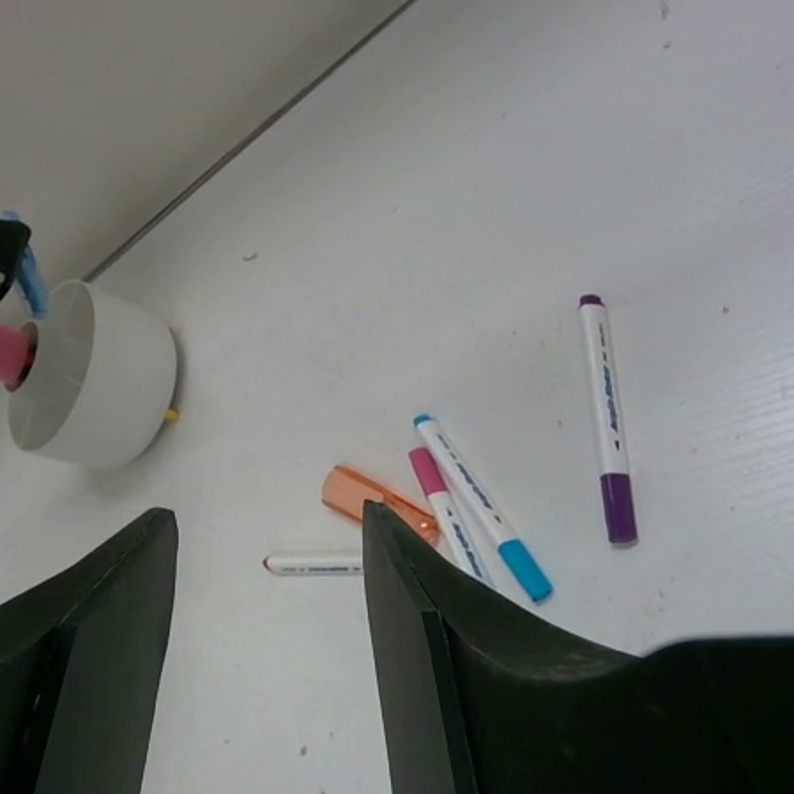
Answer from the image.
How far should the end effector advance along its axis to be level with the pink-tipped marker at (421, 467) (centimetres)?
15.7 cm
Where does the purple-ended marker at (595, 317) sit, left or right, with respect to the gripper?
right
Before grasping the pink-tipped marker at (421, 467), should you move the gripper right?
yes
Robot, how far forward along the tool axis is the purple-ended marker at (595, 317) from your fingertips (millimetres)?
183 mm
